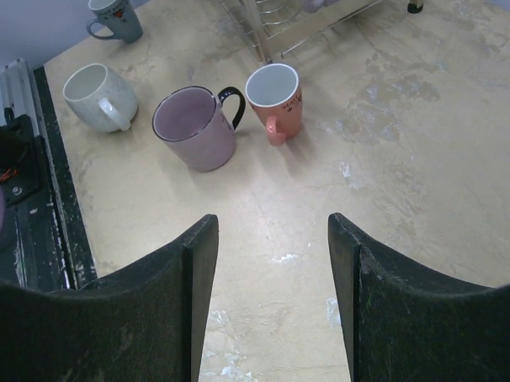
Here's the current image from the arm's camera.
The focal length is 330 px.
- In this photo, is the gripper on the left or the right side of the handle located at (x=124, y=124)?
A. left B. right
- B
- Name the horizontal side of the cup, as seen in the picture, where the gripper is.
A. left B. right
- B
